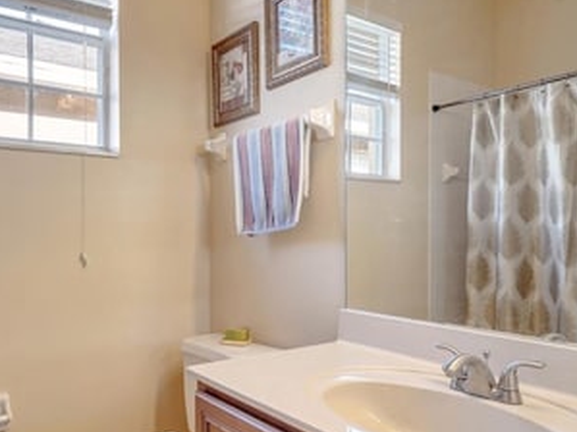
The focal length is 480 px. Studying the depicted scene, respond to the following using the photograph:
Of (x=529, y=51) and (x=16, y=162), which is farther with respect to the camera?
(x=16, y=162)

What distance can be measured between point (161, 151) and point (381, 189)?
99 centimetres

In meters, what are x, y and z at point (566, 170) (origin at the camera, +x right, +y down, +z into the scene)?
(0.59, -0.10, 1.11)

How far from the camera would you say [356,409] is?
1101 millimetres

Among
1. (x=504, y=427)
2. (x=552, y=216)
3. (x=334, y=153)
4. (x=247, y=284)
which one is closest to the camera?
(x=504, y=427)

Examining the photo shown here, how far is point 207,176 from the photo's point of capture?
2145 millimetres

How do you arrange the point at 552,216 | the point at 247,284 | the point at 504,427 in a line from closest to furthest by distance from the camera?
the point at 504,427
the point at 552,216
the point at 247,284

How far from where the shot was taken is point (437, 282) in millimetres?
1324

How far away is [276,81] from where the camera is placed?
1.78 meters

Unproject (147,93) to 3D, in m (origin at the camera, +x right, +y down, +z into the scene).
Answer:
(-0.60, -0.51, 1.98)

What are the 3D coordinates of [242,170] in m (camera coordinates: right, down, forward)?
(-0.19, -0.17, 1.83)

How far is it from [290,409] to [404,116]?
899mm

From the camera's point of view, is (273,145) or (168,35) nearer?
(273,145)

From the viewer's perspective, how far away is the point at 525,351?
3.63 feet

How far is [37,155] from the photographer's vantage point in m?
1.70

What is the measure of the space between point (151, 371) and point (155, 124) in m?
1.04

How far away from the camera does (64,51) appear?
185 cm

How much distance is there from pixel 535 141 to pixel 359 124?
0.51 metres

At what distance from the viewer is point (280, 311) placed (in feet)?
5.80

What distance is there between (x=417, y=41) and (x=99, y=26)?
128 cm

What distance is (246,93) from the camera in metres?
1.92

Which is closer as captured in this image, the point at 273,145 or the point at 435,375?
the point at 435,375

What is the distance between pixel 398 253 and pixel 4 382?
1413 mm
